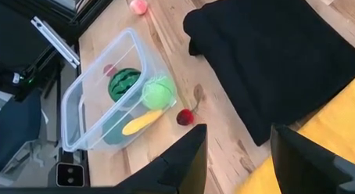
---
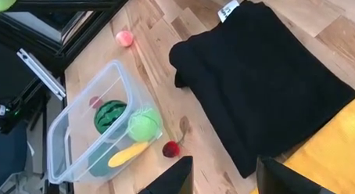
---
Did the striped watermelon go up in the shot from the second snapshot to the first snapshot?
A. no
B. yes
B.
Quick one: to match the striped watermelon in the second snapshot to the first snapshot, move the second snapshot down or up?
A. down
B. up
B.
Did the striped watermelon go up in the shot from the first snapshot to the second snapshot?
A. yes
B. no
B.
